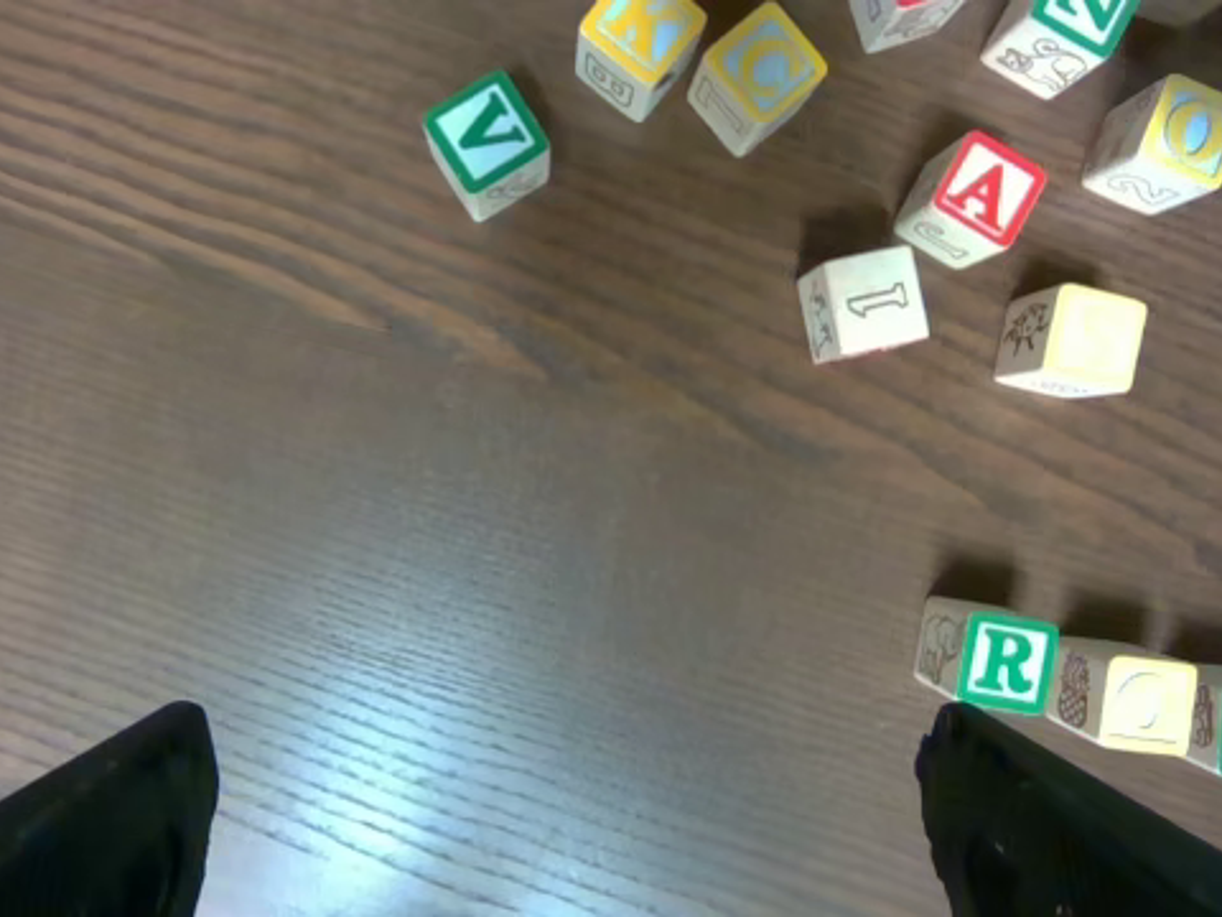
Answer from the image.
1. Would moving the pale block at pixel column 856, row 291 a bit to the left, as the camera sees it, bring it sideways closer to the cube at pixel column 1073, row 342?
no
2. If the camera were level and pointing due north, would the cube at pixel column 1073, row 342 be toward the west or east?
east
3. If the pale block at pixel column 856, row 291 gets towed away from the middle of the image, which side goes last, right or left?
left
